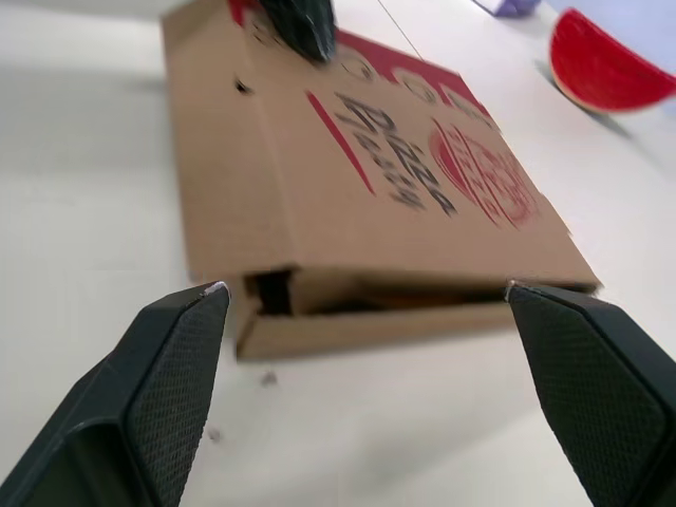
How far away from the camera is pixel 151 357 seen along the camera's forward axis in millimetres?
63

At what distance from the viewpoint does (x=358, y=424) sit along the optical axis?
0.169 metres

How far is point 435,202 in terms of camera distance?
0.190m

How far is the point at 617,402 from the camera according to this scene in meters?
0.064

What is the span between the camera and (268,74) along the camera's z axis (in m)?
0.182

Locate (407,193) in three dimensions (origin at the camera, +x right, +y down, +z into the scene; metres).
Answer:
(0.030, -0.027, 0.182)

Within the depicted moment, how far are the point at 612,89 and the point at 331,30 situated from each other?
0.358 meters

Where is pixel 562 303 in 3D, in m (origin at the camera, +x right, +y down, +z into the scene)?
(0.043, 0.010, 0.080)

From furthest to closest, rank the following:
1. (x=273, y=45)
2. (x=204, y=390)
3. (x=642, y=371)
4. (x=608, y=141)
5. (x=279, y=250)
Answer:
(x=608, y=141)
(x=273, y=45)
(x=279, y=250)
(x=204, y=390)
(x=642, y=371)

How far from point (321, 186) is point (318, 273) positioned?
1.52 inches

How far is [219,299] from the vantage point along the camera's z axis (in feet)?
0.305

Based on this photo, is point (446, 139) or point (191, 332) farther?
point (446, 139)

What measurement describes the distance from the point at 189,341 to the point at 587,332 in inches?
2.77

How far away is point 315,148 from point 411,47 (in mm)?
291

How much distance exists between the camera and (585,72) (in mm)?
432

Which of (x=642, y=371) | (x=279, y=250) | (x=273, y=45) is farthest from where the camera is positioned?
(x=273, y=45)

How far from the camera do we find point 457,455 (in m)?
0.170

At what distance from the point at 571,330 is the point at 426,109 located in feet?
0.635

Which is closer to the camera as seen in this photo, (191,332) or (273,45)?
(191,332)

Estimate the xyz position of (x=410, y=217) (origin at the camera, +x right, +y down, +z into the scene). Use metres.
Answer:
(0.029, -0.016, 0.173)

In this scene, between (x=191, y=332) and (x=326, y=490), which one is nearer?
(x=191, y=332)

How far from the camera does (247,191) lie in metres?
0.145

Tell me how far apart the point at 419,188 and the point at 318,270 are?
81 mm
